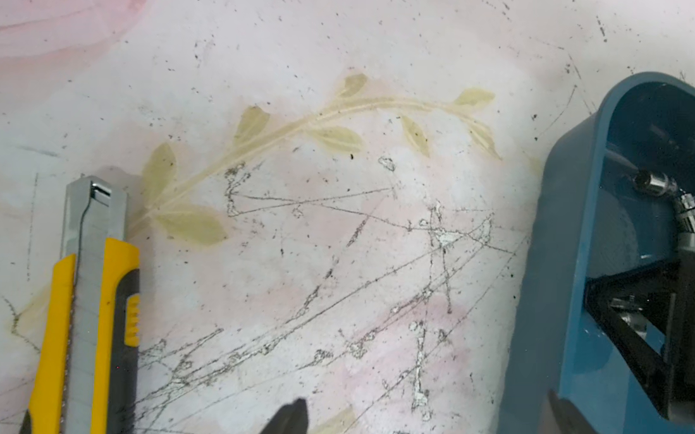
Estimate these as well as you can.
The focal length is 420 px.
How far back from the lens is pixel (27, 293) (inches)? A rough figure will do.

8

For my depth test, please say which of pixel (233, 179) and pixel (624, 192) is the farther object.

pixel (624, 192)

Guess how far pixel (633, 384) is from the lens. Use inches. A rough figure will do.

9

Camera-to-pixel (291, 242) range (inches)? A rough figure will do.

9

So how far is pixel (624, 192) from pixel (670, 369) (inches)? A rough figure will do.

5

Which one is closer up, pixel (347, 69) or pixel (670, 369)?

pixel (670, 369)

